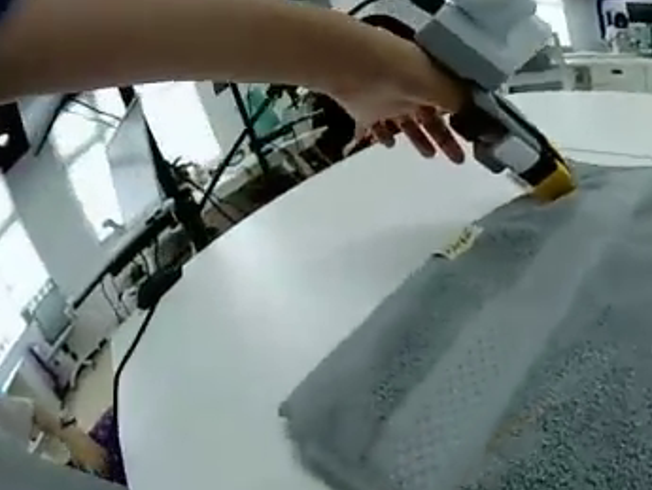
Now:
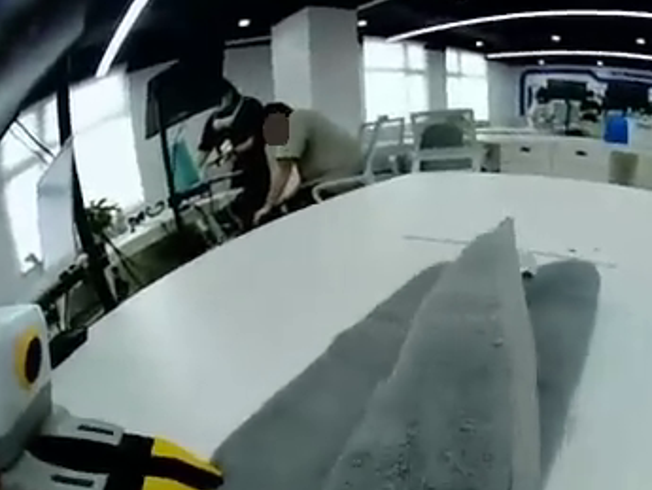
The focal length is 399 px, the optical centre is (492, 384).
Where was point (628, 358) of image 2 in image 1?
out of view
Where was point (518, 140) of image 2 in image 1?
[608, 63]
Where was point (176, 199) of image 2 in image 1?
[258, 144]
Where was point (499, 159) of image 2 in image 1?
[591, 82]
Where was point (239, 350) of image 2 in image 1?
[357, 262]
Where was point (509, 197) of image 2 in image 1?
[616, 113]
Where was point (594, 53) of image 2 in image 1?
out of view
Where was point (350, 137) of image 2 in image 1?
hidden
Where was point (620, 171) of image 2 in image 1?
out of view
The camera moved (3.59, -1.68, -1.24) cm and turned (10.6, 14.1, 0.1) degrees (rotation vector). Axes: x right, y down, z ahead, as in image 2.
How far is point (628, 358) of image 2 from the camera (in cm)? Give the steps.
In image 1: out of view, so can't triangulate
Depth by eye ≈ 27.7 cm
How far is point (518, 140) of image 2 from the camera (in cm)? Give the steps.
In image 1: (608, 63)
Lens distortion: too large to triangulate
Depth by eye ≈ 224.6 cm
